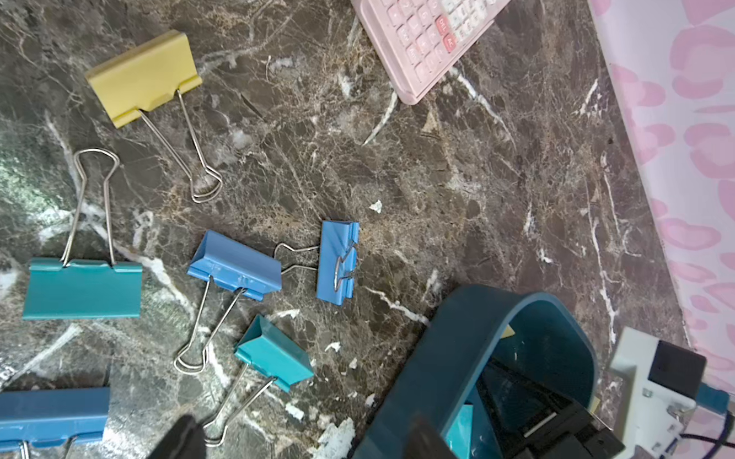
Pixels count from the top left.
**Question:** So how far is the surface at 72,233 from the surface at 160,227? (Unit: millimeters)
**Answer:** I'd say 42 mm.

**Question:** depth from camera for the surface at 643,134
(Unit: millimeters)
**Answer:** 480 mm from the camera.

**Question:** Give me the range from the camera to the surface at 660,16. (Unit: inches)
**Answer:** Estimated at 15.2 in.

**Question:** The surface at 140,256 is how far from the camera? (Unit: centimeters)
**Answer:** Roughly 18.6 cm from the viewpoint.

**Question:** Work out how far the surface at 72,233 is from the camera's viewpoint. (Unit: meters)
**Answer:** The surface at 72,233 sits about 0.163 m away.

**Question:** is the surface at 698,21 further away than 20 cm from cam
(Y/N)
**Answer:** Y

